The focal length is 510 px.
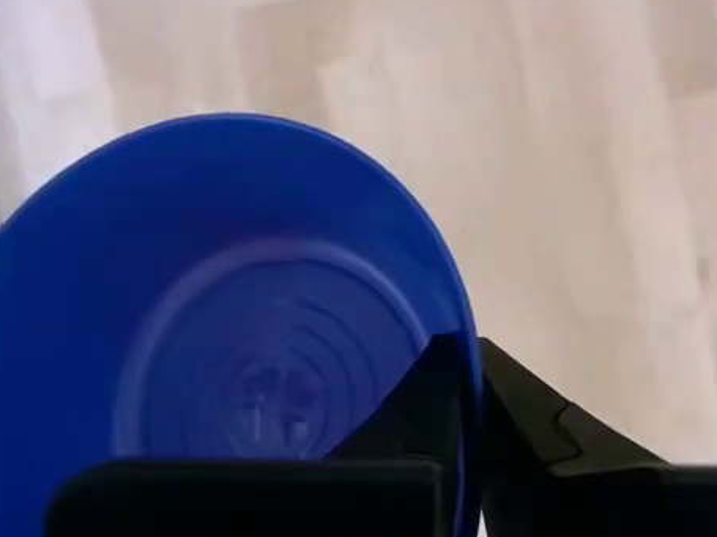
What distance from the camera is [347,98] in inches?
13.88

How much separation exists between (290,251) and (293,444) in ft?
0.176

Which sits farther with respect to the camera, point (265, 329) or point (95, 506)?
point (265, 329)

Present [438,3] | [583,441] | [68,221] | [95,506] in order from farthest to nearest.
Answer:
1. [438,3]
2. [68,221]
3. [583,441]
4. [95,506]

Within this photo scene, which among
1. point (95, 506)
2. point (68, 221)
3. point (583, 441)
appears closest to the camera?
point (95, 506)

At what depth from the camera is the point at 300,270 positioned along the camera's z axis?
14.3 cm

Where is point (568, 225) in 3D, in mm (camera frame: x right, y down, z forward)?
(149, -30, 350)

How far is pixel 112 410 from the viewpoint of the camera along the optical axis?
144mm

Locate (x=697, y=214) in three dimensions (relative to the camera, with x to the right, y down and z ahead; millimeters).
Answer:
(245, -39, 344)

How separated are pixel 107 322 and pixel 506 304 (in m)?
0.275

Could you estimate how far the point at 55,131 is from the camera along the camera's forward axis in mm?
363

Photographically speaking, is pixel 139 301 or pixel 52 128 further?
pixel 52 128

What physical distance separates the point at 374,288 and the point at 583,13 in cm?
31.3

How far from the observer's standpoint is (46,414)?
13.4 cm

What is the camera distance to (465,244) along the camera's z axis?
0.355 m

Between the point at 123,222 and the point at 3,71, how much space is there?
314 mm

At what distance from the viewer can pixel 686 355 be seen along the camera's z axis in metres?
0.350

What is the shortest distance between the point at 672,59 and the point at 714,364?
225 mm

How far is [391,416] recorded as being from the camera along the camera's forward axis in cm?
6.9

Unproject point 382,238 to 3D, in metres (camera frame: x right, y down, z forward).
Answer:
(0.006, -0.007, 0.128)

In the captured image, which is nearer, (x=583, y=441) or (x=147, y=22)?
(x=583, y=441)

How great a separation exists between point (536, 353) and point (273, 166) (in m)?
0.288

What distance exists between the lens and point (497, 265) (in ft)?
1.161
